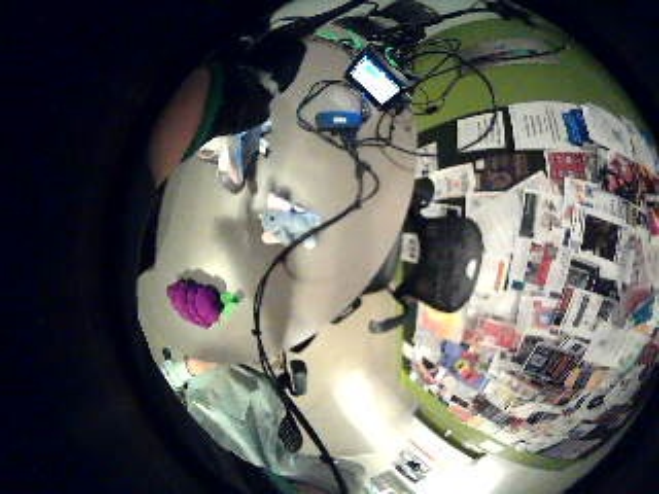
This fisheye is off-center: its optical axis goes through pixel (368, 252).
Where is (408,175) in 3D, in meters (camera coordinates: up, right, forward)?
(0.192, 0.100, 0.359)

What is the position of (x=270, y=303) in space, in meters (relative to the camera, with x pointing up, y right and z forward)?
(-0.104, -0.198, 0.273)

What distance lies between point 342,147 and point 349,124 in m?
0.048

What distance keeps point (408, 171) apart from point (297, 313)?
0.422m

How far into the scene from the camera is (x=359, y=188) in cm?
30.3

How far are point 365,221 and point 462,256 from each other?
0.413 metres

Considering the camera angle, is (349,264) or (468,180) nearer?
(349,264)

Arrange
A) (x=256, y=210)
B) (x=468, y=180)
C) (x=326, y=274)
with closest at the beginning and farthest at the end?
(x=256, y=210) < (x=326, y=274) < (x=468, y=180)

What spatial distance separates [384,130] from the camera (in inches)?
11.94

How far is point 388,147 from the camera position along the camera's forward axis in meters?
0.318

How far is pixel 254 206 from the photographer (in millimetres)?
224

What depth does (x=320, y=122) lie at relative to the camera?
228mm

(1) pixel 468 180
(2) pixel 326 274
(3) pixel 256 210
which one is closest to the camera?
(3) pixel 256 210

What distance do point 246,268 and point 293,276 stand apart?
9.3cm

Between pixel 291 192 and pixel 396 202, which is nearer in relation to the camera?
pixel 291 192

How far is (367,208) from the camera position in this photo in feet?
1.066

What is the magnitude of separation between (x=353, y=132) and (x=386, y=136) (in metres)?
0.090

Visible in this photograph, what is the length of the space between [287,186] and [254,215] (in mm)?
77

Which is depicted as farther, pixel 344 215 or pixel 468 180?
pixel 468 180

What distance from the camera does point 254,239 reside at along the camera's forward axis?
0.774 feet

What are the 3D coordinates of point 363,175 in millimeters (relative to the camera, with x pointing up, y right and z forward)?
(157, -11, 301)

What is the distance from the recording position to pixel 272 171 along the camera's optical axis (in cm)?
22.5

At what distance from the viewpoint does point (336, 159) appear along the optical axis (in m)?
0.272
